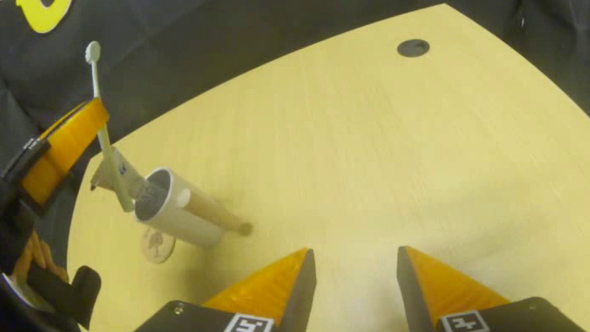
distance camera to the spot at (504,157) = 22 centimeters
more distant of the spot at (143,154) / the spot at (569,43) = the spot at (143,154)
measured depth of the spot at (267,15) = 50 centimeters
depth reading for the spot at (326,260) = 26 centimeters
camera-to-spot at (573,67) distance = 29 centimeters
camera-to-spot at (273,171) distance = 36 centimeters
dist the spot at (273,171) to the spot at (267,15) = 40 centimeters
